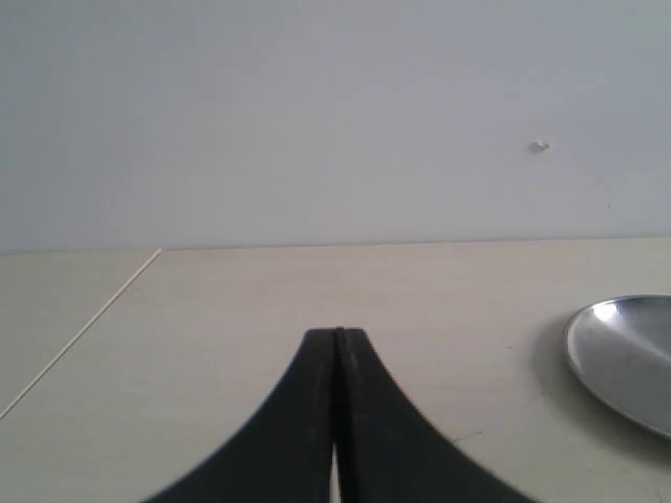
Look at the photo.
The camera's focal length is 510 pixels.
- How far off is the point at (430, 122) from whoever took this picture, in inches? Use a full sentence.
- The point at (430, 122) lies at roughly 24.6 inches from the camera.
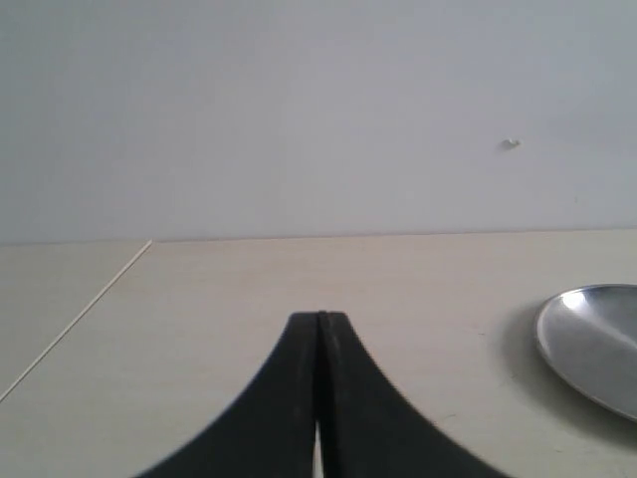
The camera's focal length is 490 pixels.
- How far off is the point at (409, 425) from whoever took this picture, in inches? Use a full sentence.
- The point at (409, 425) lies at roughly 2.8 inches from the camera.
